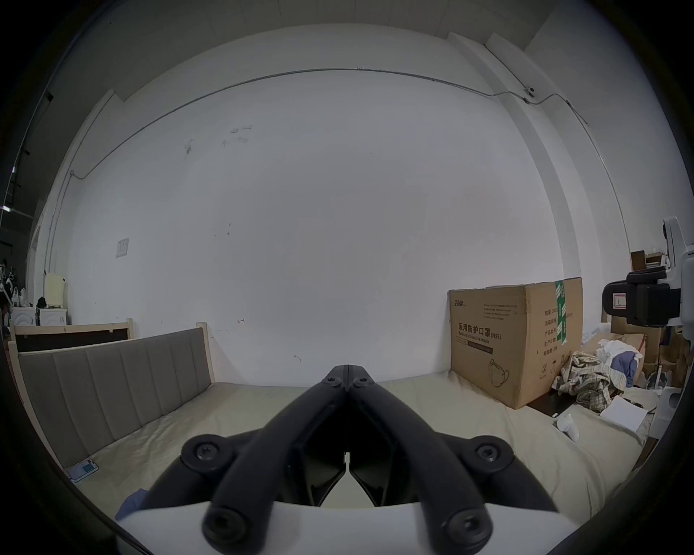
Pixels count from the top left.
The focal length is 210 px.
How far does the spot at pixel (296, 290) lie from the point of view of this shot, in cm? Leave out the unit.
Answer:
113.3
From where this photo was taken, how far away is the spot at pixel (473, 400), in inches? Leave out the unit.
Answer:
27.0
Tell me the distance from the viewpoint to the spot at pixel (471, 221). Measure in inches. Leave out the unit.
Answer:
47.3
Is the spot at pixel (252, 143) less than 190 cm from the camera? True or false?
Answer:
True
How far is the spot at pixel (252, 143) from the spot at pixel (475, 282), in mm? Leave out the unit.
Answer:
1862
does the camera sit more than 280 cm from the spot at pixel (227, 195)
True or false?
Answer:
False
